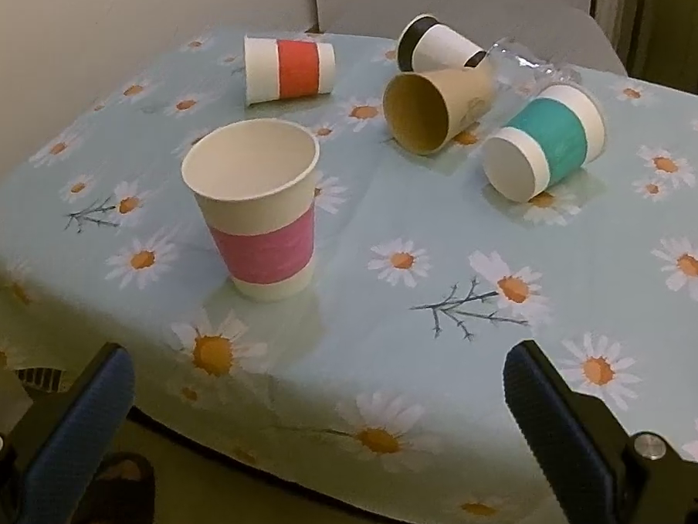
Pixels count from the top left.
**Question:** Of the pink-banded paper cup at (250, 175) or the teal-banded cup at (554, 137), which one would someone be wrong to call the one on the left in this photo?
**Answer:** the teal-banded cup

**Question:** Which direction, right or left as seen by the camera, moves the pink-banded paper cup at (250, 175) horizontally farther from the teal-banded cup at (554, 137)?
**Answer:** left

